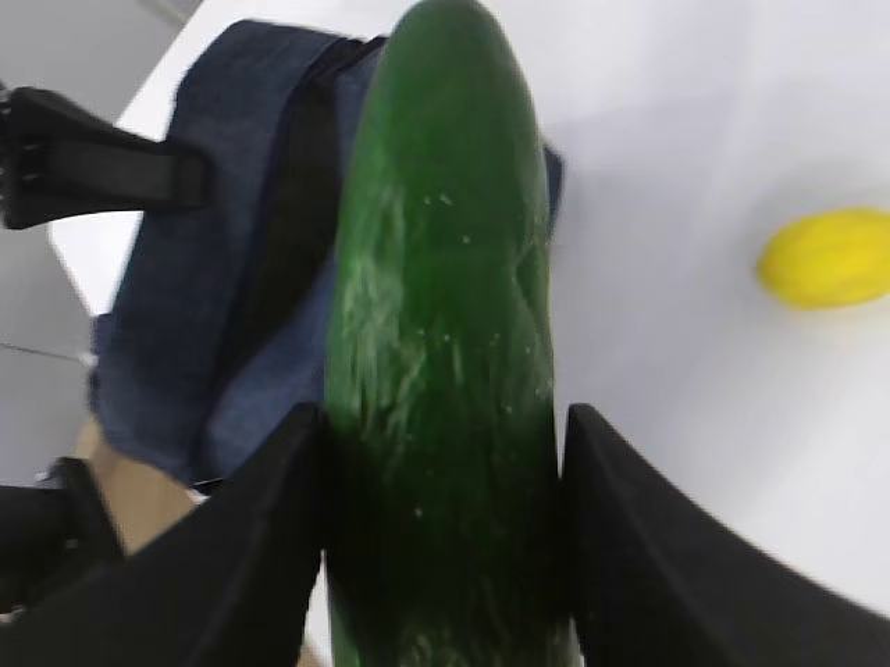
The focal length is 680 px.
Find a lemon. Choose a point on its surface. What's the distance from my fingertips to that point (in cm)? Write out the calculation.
Where the fingertips would meet: pixel (441, 450), depth ~ 12.1 cm
Lemon: pixel (826, 260), depth ~ 31.1 cm
Ahead = object depth - fingertip depth = 31.1 - 12.1 = 19.0 cm
Right of the fingertips ~ 17.2 cm
Down from the fingertips ~ -4.7 cm
Distance = sqrt(ahead**2 + right**2 + down**2) = sqrt(19.0**2 + 17.2**2 + (-4.7)**2) = 26.1 cm
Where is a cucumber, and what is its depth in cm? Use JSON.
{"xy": [442, 555], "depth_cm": 9.6}
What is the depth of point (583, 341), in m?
0.407
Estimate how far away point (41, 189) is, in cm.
26.2
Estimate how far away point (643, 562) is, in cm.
7.6
